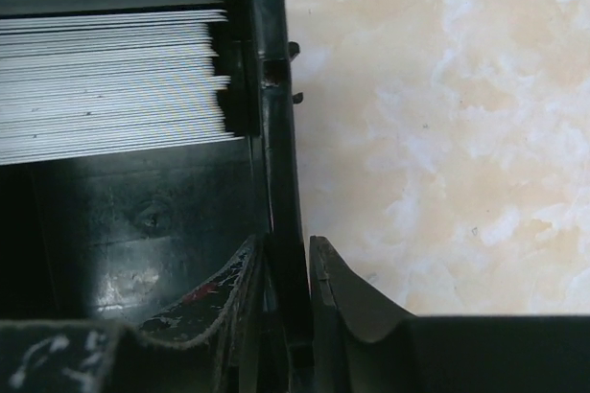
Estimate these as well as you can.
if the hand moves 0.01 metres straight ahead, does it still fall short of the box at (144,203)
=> Yes.
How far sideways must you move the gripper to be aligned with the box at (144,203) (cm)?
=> Left 6 centimetres.
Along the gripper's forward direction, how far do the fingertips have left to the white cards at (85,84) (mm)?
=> 26 millimetres.
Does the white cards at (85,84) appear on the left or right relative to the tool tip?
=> Left.
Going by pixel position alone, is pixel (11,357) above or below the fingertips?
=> Below.
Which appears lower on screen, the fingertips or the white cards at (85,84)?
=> The fingertips.
